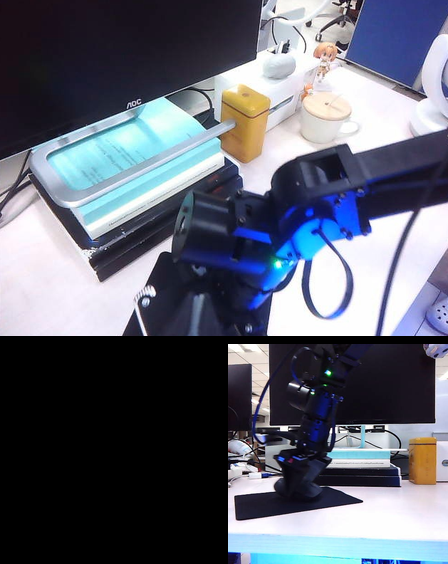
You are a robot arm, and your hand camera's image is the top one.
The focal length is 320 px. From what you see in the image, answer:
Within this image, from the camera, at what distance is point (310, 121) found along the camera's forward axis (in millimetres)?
691

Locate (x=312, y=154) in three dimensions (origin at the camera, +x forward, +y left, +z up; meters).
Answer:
(0.265, -0.073, 0.011)

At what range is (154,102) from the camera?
2.068 feet

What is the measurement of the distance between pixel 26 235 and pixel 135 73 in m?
0.312

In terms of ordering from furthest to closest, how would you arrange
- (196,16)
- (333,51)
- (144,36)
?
(333,51) → (196,16) → (144,36)

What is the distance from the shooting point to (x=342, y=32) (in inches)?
123.32

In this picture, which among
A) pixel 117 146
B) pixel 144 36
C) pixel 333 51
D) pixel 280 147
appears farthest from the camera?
pixel 333 51

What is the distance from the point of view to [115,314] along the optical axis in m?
0.437

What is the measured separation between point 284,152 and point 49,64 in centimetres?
47.3

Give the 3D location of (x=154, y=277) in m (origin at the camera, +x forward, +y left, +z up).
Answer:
(0.475, 0.101, -0.160)

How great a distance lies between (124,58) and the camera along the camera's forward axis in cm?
41.6

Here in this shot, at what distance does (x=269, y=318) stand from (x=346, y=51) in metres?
2.595

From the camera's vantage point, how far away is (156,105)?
2.033 ft

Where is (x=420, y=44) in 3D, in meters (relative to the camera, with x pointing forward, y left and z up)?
(1.994, -1.214, 0.767)

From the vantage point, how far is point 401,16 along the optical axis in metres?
1.999

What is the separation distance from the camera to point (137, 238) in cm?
48.7

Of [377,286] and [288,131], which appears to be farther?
[288,131]

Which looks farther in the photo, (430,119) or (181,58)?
(430,119)

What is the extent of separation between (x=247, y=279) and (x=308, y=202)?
4.22 inches

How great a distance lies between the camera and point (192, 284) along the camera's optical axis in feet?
1.104

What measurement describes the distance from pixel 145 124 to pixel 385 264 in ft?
1.517

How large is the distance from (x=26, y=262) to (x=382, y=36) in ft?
7.784

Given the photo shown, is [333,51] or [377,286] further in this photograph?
[333,51]
